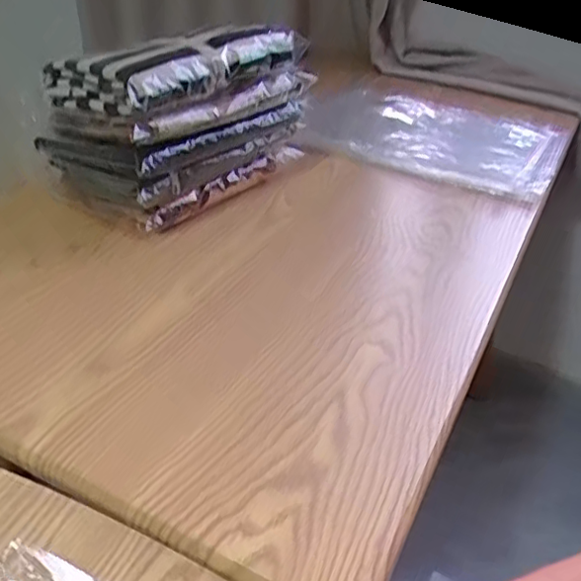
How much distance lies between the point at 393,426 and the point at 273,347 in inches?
4.93

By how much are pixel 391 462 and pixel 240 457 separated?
0.110m

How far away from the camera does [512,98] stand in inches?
53.36

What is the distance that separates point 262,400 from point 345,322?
0.421ft

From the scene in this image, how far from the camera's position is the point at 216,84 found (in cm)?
67.0

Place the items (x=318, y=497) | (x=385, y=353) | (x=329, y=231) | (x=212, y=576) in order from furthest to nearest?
(x=329, y=231), (x=385, y=353), (x=318, y=497), (x=212, y=576)

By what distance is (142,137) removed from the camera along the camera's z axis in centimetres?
60.1

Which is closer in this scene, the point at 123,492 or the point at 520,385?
the point at 123,492

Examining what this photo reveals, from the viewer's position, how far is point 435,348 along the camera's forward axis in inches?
21.66

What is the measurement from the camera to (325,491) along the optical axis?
16.52 inches

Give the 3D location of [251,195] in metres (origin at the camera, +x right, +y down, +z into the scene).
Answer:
(-0.050, -0.123, 0.784)

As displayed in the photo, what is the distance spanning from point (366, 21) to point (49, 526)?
117.8 cm

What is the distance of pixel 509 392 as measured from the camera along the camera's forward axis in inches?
59.52

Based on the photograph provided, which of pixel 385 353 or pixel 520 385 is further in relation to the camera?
pixel 520 385

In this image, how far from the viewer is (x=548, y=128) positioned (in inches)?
40.79

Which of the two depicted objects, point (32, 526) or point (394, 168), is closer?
point (32, 526)

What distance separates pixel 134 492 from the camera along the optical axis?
415 mm

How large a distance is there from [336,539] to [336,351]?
17.7 cm

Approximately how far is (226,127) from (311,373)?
13.01 inches

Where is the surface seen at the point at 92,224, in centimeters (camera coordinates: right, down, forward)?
(-23.3, -7.7, 71.8)

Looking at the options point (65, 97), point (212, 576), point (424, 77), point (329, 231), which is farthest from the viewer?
point (424, 77)

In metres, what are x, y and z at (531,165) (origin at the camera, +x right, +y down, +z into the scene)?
(0.370, -0.192, 0.937)

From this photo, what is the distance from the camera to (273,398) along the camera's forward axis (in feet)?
1.583
